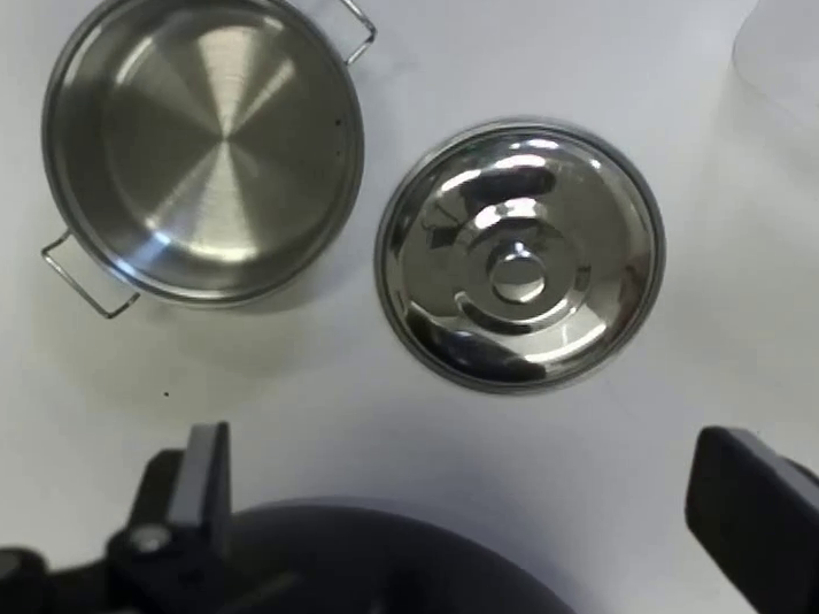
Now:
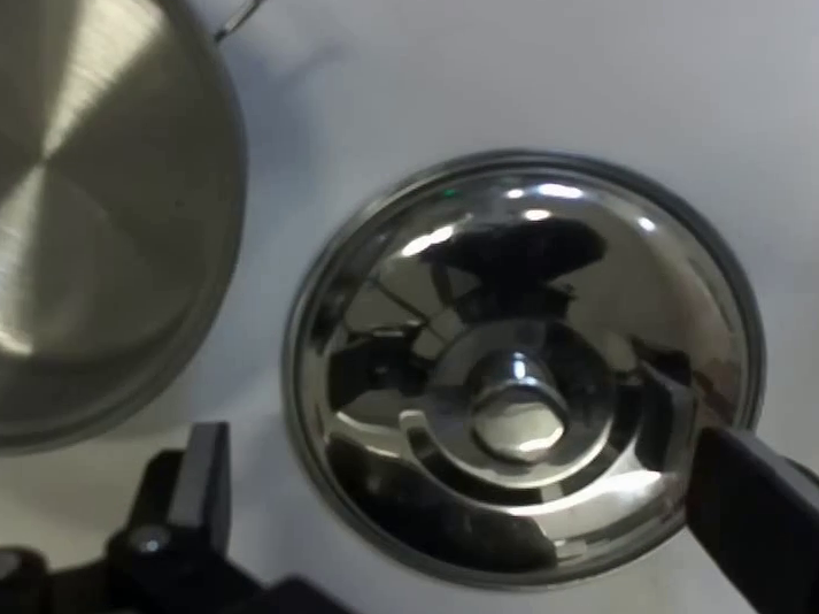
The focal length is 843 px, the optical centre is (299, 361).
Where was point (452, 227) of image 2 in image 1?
[474, 169]
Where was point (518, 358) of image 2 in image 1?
[519, 241]
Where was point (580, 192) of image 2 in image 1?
[555, 144]
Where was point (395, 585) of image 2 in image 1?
[446, 398]
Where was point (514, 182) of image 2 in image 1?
[513, 139]
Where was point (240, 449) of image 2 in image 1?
[346, 314]
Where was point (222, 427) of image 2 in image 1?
on the gripper
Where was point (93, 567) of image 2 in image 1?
on the gripper
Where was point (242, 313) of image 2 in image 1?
[348, 227]
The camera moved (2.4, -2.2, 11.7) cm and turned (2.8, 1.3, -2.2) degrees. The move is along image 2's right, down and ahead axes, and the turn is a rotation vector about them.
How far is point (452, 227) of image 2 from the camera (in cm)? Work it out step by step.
In image 1: (474, 169)
Lens distortion: small
With the camera's turn undone = (474, 169) rotated by (-2.8, -1.3, 2.2) degrees = (459, 219)
Parallax in y = 219 - 227 = -8 px, too small to triangulate
Depth by eye ≈ 16.6 cm
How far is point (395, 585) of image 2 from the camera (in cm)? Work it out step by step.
In image 1: (446, 398)
Lens distortion: small
With the camera's turn undone = (446, 398) rotated by (-2.8, -1.3, 2.2) degrees = (425, 444)
Parallax in y = 444 - 585 = -141 px
Pixels from centre = 444 - 361 = 83 px
Depth = (focal length × move down - pixels from centre × move ahead) / parallax = (843 × (-2.2) - 83 × 11.7) / (-141) = (-1854.6 - 971.1) / (-141) = -2825.7 / (-141) = 20.0 cm
